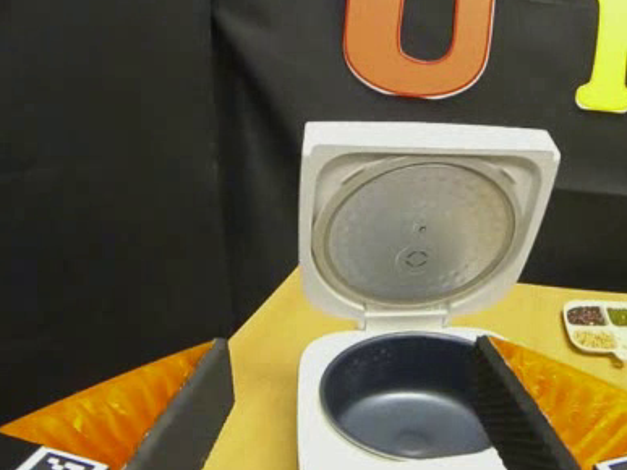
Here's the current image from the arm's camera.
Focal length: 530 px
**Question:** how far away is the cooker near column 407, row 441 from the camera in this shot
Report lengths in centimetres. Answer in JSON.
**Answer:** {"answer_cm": 51.6}

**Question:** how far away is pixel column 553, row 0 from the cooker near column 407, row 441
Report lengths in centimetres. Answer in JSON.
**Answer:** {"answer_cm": 85.2}

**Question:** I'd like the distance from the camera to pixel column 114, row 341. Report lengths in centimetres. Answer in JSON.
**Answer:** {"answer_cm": 97.6}

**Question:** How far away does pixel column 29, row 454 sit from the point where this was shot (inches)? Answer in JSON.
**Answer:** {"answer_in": 3.2}

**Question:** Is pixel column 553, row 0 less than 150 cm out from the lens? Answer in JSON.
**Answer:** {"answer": true}

